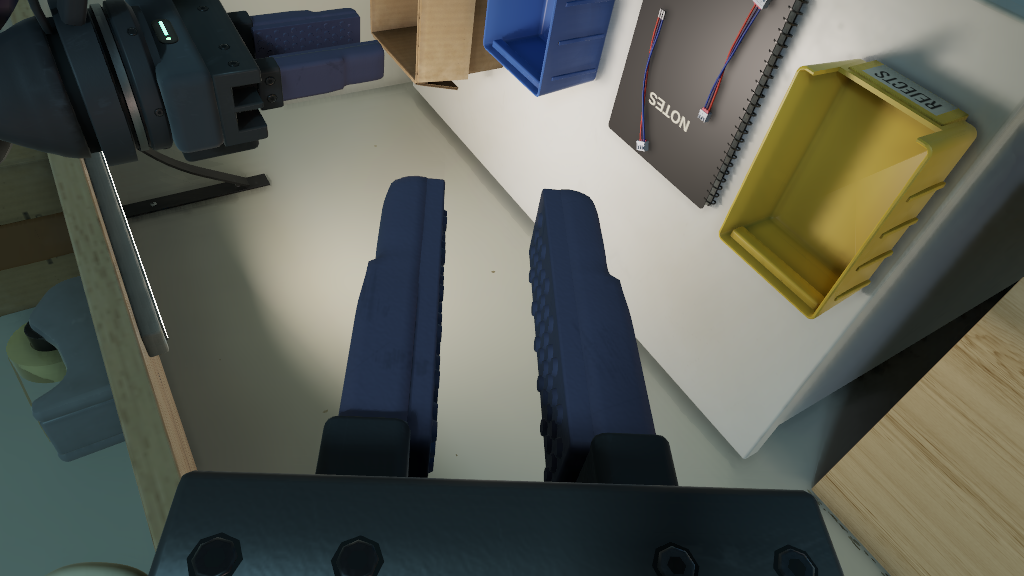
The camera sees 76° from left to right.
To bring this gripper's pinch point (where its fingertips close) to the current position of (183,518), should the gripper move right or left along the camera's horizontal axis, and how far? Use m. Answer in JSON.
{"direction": "left", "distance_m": 0.027}

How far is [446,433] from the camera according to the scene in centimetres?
66.6

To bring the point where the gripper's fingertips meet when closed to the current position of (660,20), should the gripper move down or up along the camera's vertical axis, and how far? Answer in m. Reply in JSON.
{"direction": "up", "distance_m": 0.215}

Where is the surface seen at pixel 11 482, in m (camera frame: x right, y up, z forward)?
(-0.435, -0.169, 0.575)

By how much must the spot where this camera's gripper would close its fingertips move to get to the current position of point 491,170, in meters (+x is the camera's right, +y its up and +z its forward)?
(-0.025, 0.152, 0.808)

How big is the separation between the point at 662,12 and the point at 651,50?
0.110ft

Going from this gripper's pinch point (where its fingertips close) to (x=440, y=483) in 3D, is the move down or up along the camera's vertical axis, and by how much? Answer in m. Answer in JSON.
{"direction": "down", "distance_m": 0.035}

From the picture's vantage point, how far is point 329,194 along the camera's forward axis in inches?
35.03

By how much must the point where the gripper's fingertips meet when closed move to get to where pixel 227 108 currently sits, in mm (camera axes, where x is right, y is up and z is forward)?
(-120, 65, 160)

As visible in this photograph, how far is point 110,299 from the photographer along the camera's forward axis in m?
0.450

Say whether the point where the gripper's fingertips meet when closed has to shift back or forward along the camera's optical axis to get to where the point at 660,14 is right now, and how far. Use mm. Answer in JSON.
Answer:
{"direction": "forward", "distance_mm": 436}

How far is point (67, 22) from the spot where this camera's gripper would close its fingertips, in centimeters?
22.6

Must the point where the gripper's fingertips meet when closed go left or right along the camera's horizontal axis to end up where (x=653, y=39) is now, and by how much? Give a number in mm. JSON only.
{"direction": "right", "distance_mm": 129}

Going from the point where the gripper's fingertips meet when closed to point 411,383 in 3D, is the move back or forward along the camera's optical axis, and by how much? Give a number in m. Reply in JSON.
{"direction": "back", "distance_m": 0.039}

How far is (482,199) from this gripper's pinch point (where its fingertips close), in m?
0.805

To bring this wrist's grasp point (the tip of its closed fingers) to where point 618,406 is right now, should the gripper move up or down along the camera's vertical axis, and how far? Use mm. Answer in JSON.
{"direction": "down", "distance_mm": 30}

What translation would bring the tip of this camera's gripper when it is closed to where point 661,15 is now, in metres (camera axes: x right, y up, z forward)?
(0.132, 0.218, 0.434)

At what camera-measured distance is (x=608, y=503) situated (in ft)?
0.231
